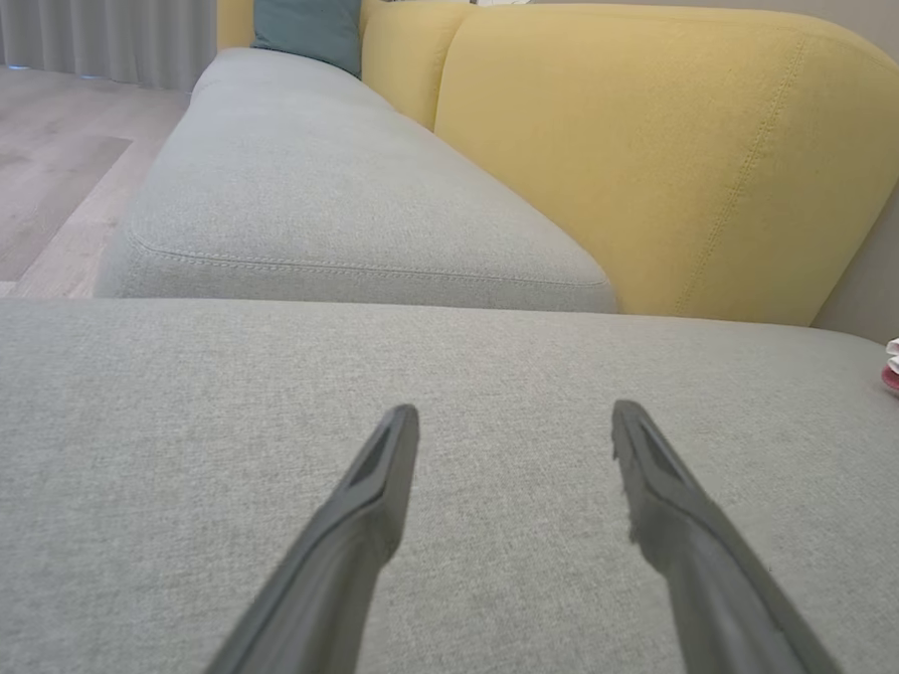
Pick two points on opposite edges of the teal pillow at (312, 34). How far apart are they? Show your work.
Actual size ≈ 44.6 cm
Edges: (255, 33), (359, 35)
Size in pixels = √((359 − 255)² + (35 − 33)²) = 104 px
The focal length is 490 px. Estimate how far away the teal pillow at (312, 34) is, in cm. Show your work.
Depth = focal length × actual size / size in pixels = 490 × 44.6 / 104 = 210.1 cm
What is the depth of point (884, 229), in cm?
68.1
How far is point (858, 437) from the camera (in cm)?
31.5
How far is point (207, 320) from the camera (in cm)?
27.3
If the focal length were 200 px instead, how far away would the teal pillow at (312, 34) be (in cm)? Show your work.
Depth = focal length × actual size / size in pixels = 200 × 44.6 / 104 = 85.8 cm
